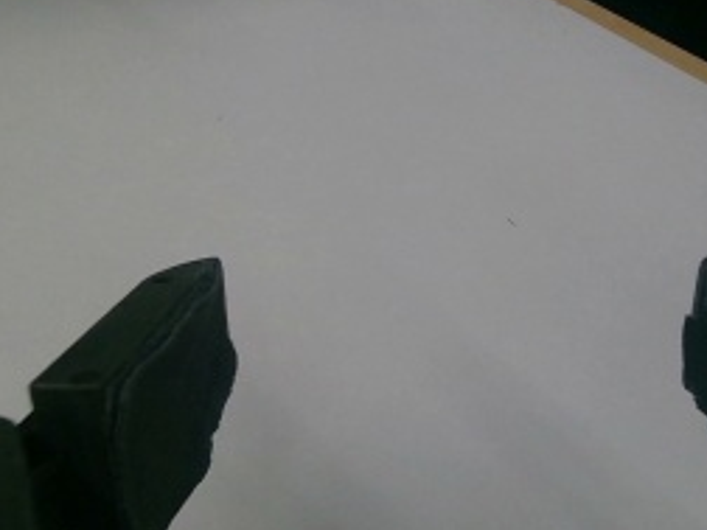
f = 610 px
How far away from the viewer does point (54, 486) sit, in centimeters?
6.5

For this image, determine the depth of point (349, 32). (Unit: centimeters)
32.0

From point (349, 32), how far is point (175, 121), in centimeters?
12.5

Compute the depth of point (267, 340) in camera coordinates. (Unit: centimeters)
17.5

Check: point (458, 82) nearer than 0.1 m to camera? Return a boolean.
False

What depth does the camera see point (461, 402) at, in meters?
0.171

